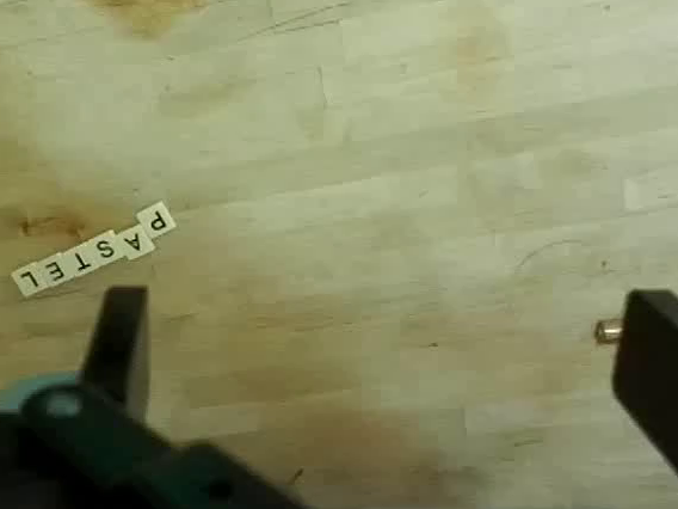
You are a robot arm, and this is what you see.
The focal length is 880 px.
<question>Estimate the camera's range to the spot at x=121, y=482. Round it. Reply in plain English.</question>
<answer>It's about 9 cm away.</answer>
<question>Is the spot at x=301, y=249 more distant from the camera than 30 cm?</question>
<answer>Yes.</answer>
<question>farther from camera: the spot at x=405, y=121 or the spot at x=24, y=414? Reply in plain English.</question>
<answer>Probably the spot at x=405, y=121.</answer>
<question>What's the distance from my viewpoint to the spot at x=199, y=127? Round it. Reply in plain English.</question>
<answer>The depth is 50 cm.</answer>
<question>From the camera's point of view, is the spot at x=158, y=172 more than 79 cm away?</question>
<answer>No.</answer>
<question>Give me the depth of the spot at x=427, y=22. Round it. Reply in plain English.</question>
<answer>Close to 48 cm.</answer>
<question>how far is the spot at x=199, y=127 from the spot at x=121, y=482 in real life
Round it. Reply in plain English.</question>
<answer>Roughly 43 cm in a straight line.</answer>
